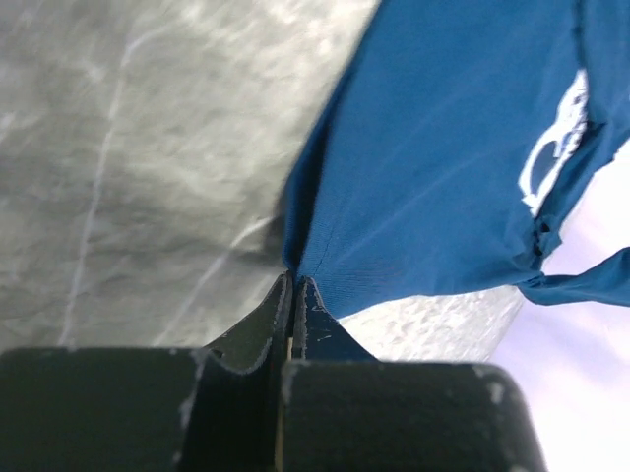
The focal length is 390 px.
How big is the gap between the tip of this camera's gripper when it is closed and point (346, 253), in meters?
0.05

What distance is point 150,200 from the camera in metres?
0.12

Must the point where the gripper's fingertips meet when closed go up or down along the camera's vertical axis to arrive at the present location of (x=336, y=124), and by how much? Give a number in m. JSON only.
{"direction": "up", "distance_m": 0.063}

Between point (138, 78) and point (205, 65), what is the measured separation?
0.02m

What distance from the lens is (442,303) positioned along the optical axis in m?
0.37

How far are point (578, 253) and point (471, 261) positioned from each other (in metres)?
0.55

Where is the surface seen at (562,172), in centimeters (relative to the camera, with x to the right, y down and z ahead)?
(29.0, -7.7, 44.5)

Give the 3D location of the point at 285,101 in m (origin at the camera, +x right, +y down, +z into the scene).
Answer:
(-0.010, -0.048, 0.135)

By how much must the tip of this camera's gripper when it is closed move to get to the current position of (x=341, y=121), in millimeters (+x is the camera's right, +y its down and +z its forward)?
(17, -65, 6)

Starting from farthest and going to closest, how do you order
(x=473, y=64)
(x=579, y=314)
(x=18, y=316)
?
(x=579, y=314) > (x=473, y=64) > (x=18, y=316)

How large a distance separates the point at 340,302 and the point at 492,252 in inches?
8.47

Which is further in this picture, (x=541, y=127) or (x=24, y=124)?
(x=541, y=127)

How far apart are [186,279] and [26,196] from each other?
0.06 meters

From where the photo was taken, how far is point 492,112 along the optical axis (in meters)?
0.24

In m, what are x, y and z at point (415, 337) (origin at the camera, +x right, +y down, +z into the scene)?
(0.096, 0.093, 0.362)

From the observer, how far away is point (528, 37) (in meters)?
0.23

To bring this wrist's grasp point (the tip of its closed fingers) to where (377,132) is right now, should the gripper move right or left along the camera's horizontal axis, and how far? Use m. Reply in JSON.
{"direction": "right", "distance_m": 0.035}

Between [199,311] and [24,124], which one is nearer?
[24,124]

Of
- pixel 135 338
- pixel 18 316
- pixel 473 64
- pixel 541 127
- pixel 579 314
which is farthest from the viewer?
pixel 579 314

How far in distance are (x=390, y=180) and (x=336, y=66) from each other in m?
0.07

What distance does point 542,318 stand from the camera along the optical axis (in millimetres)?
758

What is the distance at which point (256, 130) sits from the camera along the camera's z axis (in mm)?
132

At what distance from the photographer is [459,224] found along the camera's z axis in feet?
0.96

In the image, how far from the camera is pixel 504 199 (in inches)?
13.40

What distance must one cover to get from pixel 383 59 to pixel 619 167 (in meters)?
0.79

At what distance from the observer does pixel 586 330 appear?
28.11 inches
